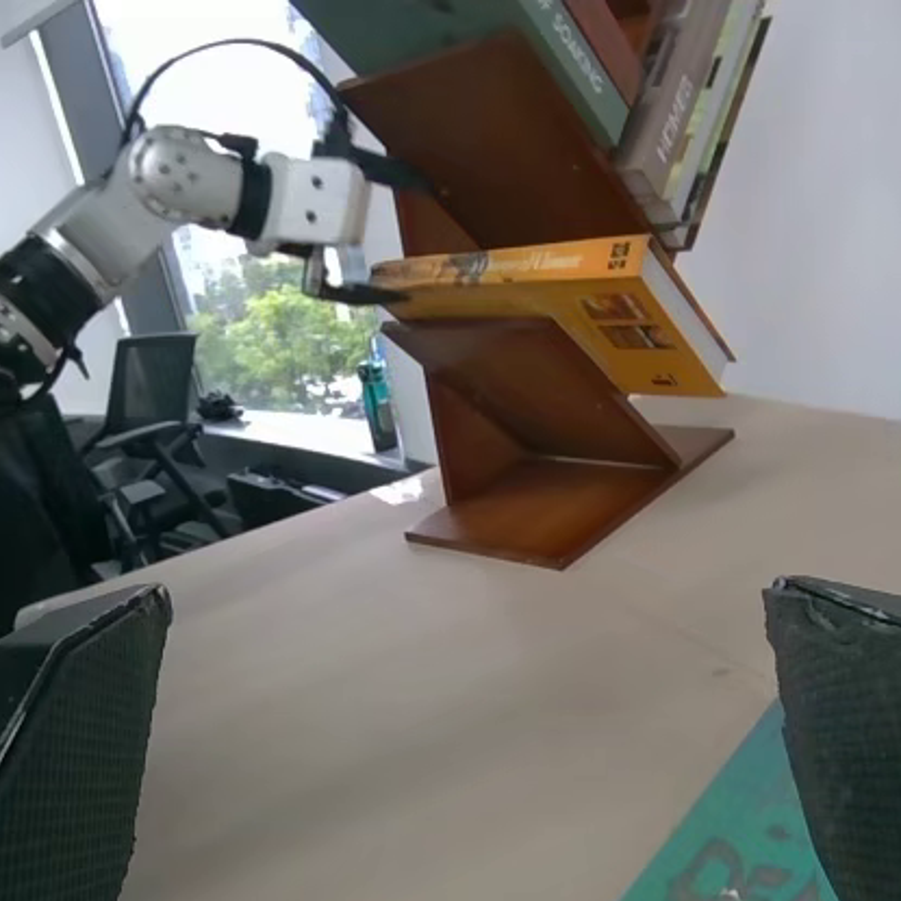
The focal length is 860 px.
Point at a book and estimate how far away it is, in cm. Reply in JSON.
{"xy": [608, 292], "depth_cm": 50.8}
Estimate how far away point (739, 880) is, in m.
0.305
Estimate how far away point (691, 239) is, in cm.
64.4
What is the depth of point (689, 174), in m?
0.617
